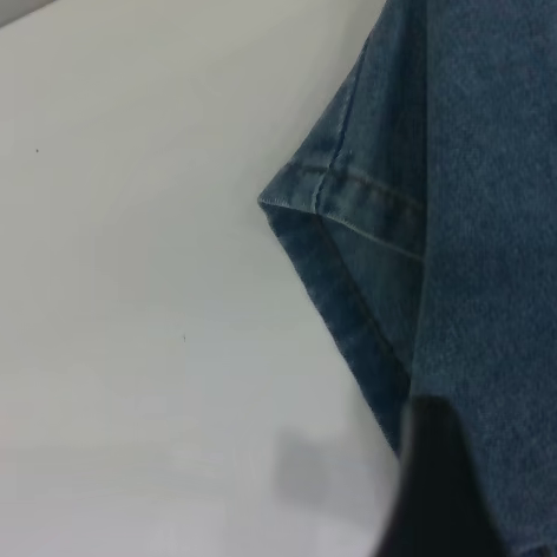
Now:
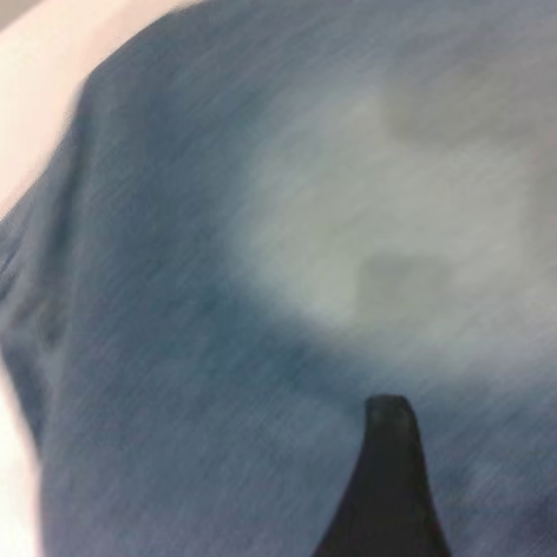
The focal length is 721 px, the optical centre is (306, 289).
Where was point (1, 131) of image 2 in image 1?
out of view
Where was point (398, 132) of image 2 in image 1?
out of view
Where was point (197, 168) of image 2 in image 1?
out of view
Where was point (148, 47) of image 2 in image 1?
out of view
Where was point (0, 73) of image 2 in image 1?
out of view
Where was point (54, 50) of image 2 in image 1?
out of view
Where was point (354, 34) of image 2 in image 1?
out of view
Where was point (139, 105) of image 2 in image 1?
out of view
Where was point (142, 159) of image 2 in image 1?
out of view
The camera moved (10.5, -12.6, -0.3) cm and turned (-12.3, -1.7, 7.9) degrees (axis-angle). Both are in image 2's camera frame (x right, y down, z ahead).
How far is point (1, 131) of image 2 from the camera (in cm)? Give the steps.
In image 1: out of view, so can't triangulate
Depth by eye: about 24.9 cm
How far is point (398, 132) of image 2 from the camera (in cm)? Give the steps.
In image 1: out of view, so can't triangulate
Depth by eye: about 21.1 cm
